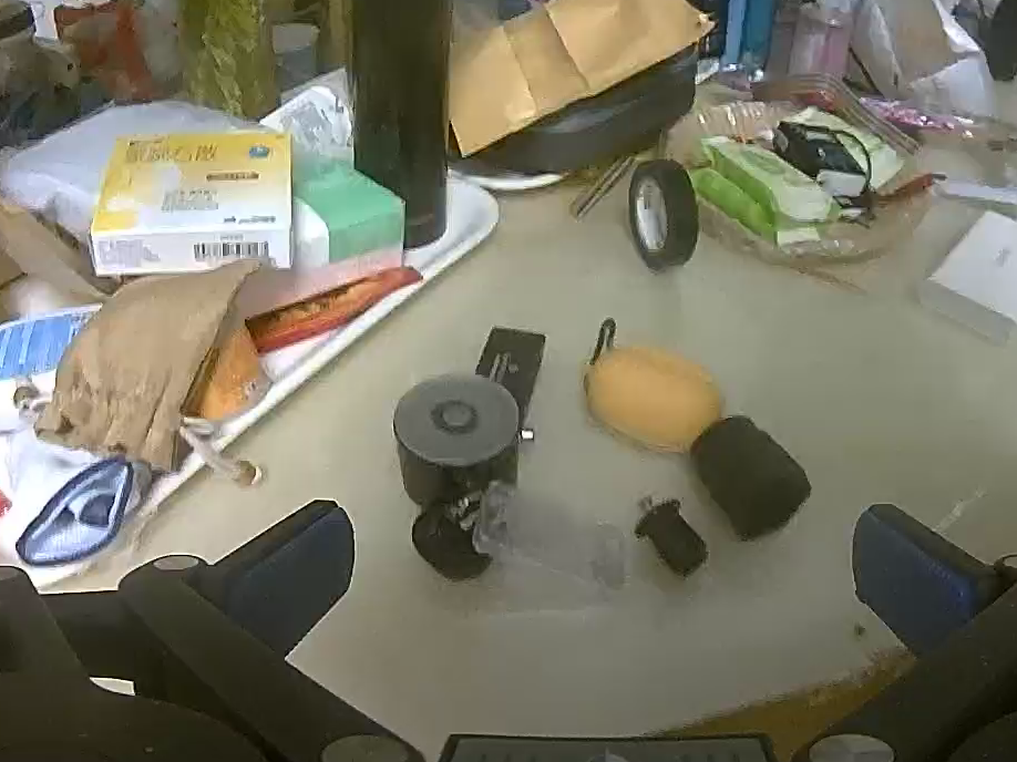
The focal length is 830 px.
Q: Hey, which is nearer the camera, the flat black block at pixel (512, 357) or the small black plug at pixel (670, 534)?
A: the small black plug
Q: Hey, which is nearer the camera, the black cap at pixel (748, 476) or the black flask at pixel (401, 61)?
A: the black cap
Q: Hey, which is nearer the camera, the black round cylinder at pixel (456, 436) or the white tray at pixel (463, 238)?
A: the black round cylinder
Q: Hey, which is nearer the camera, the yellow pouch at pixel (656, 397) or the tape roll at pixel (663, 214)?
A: the yellow pouch
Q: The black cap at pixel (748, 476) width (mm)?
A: 41 millimetres
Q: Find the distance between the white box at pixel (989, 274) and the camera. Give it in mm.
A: 559 millimetres
